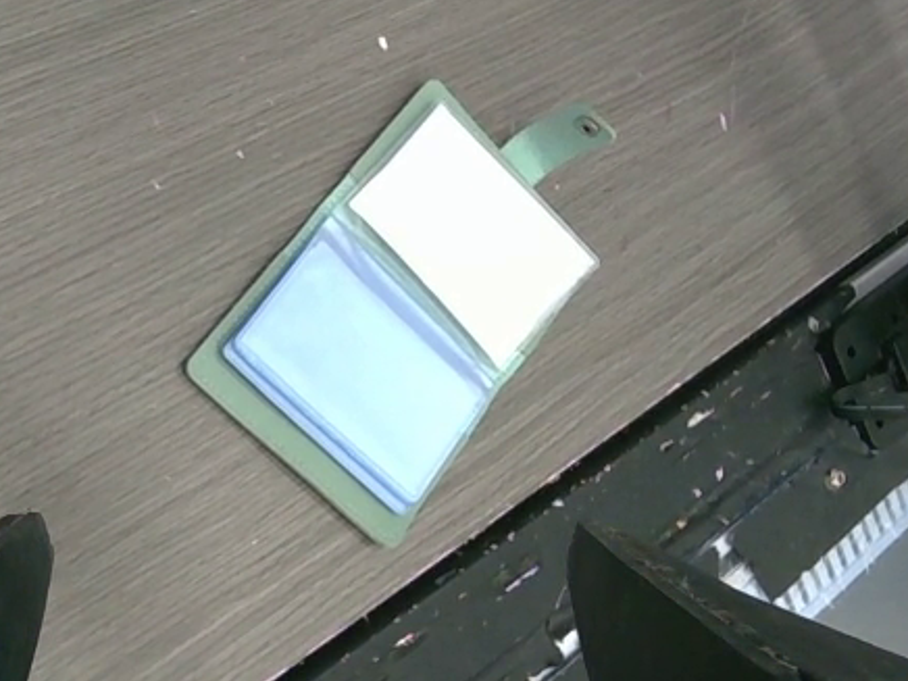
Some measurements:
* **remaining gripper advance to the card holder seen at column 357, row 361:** 15.0 centimeters
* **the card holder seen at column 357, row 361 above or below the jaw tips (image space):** above
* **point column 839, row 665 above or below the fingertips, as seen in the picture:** below
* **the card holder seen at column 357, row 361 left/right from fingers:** right 1.6 centimeters
